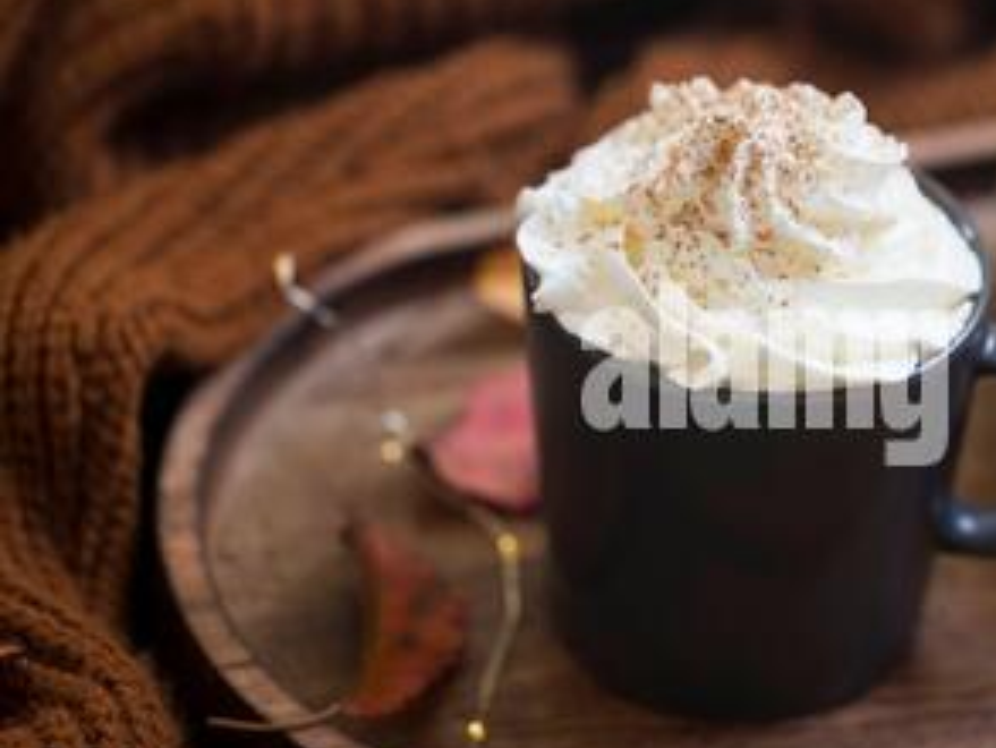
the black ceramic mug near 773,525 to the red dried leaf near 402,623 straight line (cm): 8.4
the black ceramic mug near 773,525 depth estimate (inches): 22.1
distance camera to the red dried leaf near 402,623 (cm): 59.8
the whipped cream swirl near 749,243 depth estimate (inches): 21.7
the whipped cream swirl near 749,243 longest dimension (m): 0.083
